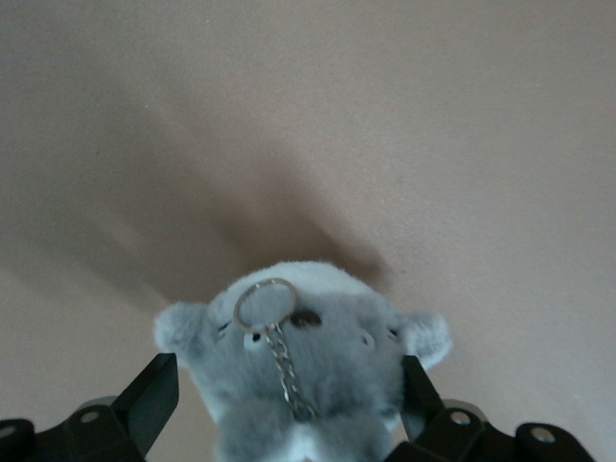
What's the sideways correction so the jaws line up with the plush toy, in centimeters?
0.4 right
